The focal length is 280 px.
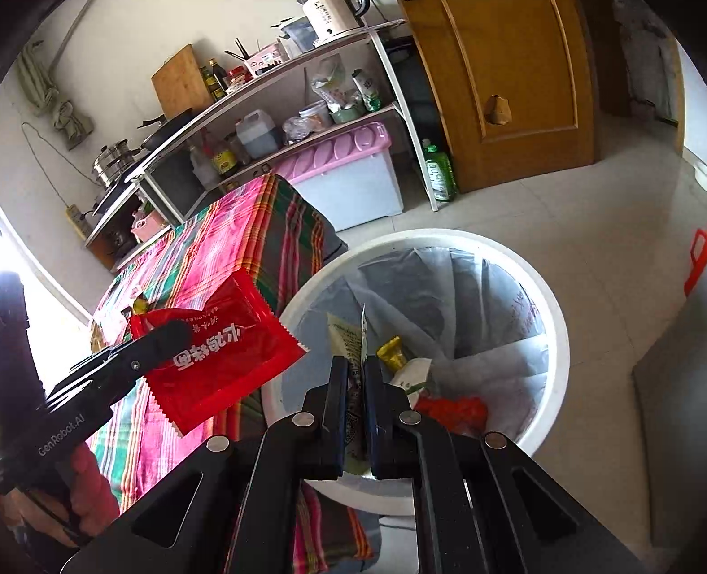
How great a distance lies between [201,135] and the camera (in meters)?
1.001

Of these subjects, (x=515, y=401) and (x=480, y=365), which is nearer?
(x=515, y=401)

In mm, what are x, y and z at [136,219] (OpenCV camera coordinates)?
(-1033, -336, 991)

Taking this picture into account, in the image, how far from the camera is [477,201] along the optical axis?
3.194 feet

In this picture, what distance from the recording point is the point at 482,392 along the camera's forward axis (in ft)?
0.832

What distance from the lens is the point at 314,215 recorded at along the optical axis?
540 mm

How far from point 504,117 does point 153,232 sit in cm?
155.6

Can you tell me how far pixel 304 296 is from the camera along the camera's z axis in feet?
0.868

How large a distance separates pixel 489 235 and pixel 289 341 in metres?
0.870

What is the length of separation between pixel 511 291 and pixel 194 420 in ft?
0.838

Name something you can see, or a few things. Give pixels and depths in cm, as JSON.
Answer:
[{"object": "white bin", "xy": [555, 353], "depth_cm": 14.1}, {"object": "yellow wrapper", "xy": [392, 350], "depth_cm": 34.6}]

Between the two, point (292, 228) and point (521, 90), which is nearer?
point (292, 228)

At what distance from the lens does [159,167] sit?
91.3 centimetres

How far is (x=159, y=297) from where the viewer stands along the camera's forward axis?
328 millimetres

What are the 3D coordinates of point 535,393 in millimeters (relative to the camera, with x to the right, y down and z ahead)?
(128, 73, 153)

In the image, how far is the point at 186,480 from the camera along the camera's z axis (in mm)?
46

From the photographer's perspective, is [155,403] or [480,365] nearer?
[155,403]

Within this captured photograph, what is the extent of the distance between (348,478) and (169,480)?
143 mm
